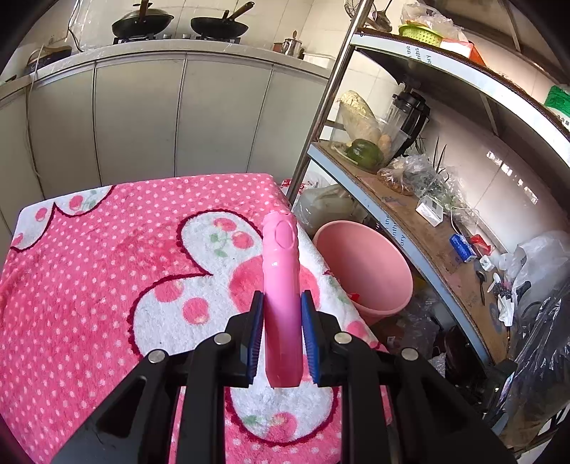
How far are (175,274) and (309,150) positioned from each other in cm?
56.5

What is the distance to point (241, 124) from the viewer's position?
93.6 cm

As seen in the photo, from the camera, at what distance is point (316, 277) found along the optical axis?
0.923ft

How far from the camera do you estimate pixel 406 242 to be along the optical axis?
424 mm

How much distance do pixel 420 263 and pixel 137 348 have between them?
1.626ft

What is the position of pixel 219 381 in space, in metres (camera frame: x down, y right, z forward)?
(0.046, -0.021, 0.060)

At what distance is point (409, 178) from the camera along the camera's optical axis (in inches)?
22.01

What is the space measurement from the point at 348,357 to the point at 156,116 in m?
1.023

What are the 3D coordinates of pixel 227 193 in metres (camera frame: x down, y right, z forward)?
(-0.083, -0.095, 0.358)

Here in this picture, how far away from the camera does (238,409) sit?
0.153 m

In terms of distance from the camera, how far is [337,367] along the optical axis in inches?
2.72

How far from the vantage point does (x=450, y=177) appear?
21.57 inches

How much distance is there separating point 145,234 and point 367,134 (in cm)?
60.3

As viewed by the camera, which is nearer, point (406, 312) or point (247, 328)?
point (247, 328)

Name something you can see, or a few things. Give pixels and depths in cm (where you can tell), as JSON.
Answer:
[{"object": "metal rack", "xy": [427, 228], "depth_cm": 43.0}, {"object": "pink bucket", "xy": [363, 271], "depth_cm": 52.0}, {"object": "pink dotted cloth", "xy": [89, 268]}, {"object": "pink tube", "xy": [281, 285], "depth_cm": 12.2}]

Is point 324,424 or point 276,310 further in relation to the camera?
point 324,424

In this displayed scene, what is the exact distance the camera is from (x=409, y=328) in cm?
52.5

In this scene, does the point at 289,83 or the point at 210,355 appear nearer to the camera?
the point at 210,355
